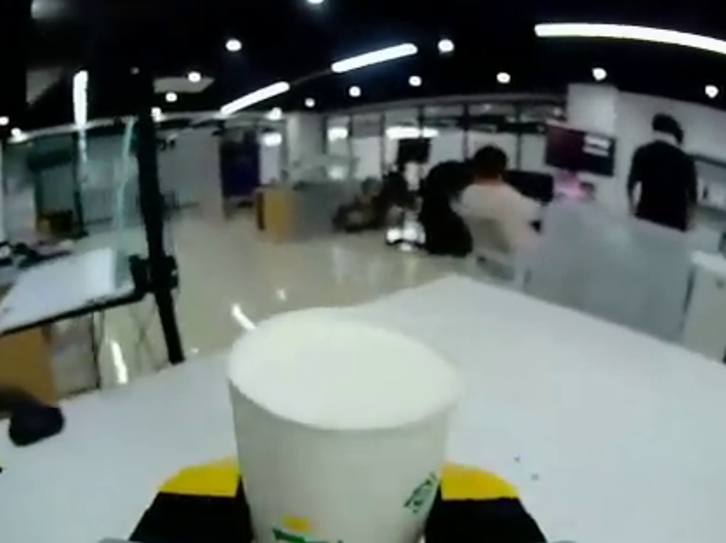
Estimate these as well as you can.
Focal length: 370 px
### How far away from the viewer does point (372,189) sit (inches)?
218.5

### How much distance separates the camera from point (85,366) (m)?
1.593

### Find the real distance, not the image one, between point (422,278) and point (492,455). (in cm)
377.1

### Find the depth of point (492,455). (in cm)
37.5

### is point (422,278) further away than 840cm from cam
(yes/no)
no

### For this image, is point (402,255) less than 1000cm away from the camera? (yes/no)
yes

